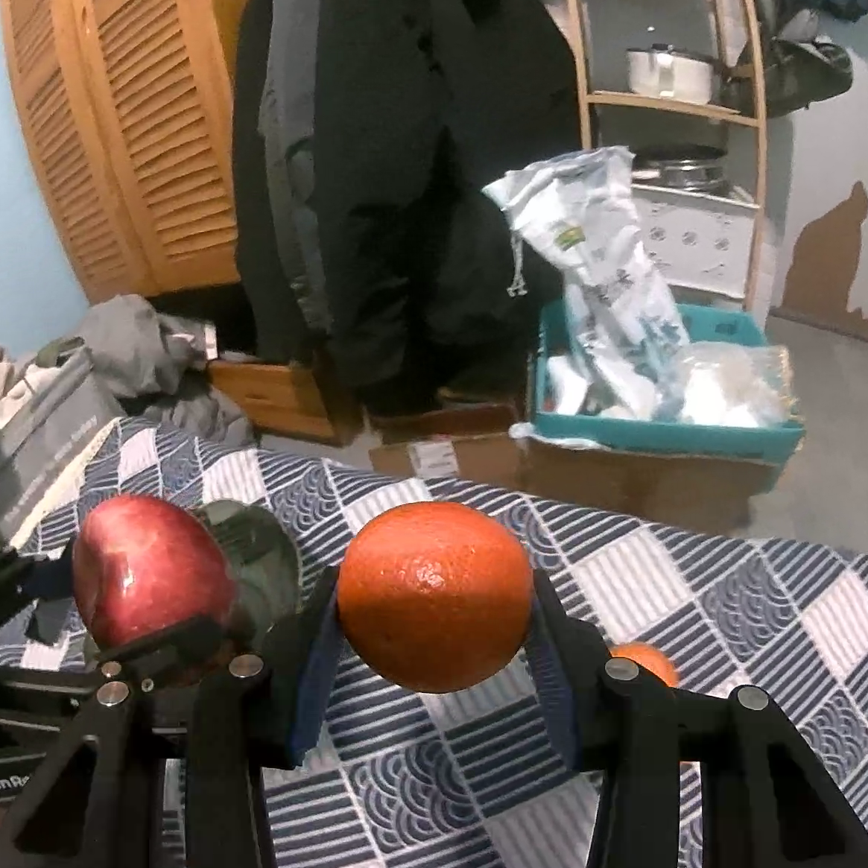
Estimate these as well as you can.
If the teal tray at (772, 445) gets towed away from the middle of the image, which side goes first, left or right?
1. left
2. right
2.
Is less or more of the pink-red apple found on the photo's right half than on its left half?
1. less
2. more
1.
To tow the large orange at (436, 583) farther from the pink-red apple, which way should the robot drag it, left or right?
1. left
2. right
2.
